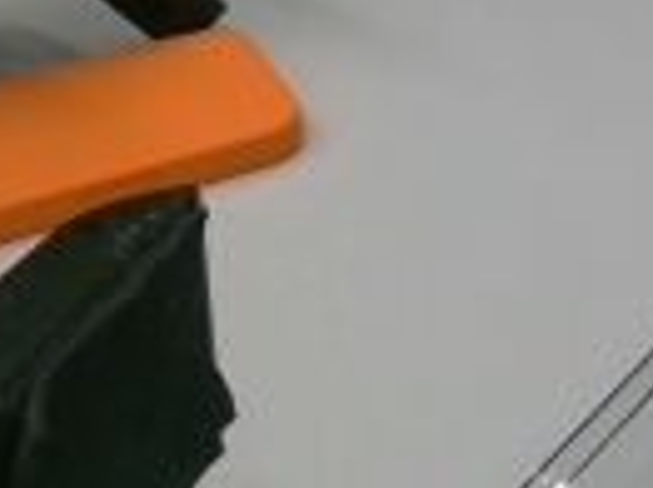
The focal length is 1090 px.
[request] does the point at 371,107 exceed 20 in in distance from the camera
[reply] No
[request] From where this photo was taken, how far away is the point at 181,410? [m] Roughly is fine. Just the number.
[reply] 0.09
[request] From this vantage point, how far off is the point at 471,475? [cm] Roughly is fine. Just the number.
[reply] 21
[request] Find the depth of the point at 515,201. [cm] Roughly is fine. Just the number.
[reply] 28
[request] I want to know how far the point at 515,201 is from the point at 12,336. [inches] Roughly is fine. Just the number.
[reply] 9
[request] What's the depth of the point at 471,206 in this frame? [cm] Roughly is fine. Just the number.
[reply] 28
